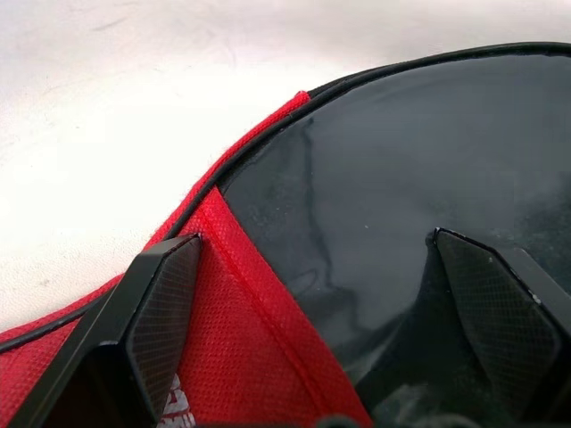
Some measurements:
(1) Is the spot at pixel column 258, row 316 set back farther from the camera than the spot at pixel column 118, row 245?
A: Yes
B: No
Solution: B: No
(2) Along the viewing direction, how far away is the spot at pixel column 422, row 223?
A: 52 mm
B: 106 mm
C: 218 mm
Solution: B: 106 mm
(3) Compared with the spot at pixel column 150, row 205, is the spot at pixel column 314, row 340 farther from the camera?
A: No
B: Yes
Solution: A: No
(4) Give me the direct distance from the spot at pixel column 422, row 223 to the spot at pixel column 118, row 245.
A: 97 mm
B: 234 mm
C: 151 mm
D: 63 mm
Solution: A: 97 mm
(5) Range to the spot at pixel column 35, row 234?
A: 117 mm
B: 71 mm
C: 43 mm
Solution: A: 117 mm
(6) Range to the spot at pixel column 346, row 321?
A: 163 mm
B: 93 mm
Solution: B: 93 mm
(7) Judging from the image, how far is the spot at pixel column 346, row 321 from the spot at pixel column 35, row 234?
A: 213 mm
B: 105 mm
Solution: B: 105 mm
